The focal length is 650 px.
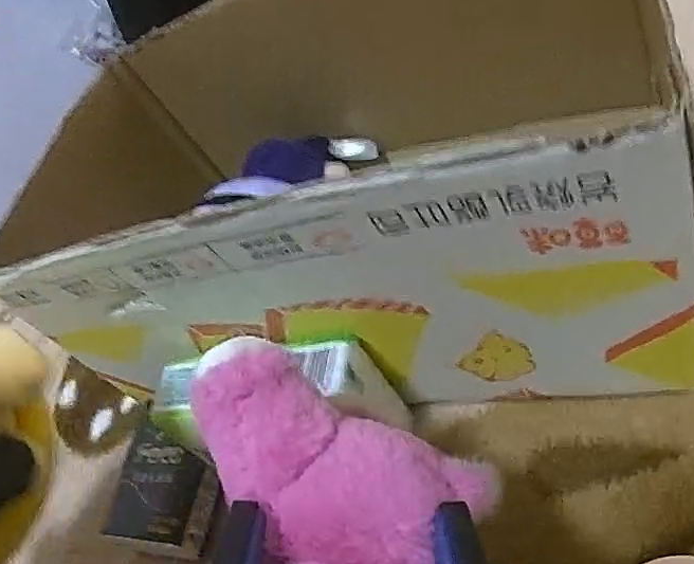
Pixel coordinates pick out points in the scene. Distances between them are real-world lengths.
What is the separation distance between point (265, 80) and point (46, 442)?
0.19m

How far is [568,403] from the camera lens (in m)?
0.20

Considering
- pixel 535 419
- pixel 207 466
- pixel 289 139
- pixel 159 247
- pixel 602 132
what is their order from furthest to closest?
pixel 289 139, pixel 207 466, pixel 535 419, pixel 159 247, pixel 602 132

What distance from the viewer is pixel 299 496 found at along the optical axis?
4.28 inches

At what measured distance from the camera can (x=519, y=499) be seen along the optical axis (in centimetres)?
19.0

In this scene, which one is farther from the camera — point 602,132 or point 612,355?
point 612,355

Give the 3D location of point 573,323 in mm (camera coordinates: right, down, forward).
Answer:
(60, 10, 167)

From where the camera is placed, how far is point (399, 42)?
265mm

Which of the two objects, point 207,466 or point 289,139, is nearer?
point 207,466

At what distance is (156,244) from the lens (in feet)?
0.57

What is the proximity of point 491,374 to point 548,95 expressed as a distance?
0.452ft

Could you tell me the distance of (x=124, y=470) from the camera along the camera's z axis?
0.25 m

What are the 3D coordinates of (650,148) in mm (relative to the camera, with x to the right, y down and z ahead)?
(57, -27, 114)

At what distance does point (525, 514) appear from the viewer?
18.6cm

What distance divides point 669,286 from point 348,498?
0.09m

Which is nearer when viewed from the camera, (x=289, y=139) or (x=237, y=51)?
(x=237, y=51)

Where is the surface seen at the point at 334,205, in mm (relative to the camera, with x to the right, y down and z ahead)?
(-3, -17, 146)

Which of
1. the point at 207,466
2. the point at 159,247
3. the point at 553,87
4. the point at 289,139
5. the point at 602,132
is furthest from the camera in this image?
the point at 289,139

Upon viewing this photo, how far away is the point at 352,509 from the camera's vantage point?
0.349 feet

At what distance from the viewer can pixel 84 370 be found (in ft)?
1.10

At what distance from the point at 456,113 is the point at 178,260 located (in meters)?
0.16

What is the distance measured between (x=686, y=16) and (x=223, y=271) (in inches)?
12.08

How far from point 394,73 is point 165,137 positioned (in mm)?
123
